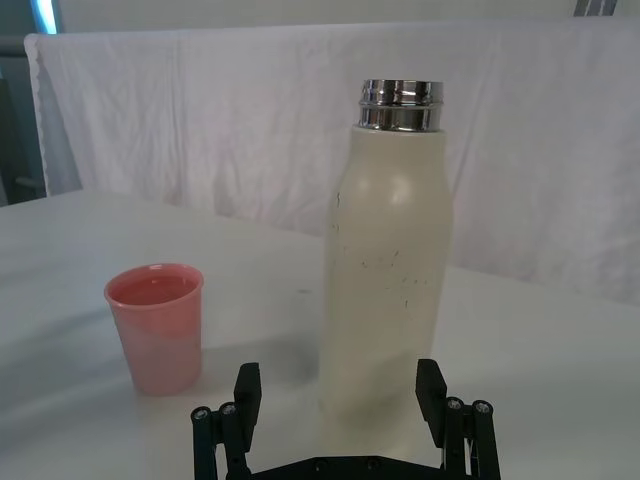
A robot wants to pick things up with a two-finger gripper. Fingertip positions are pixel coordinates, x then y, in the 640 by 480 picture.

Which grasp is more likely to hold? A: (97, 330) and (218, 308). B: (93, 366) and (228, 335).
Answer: A

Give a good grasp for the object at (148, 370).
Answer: [[93, 330], [220, 307]]

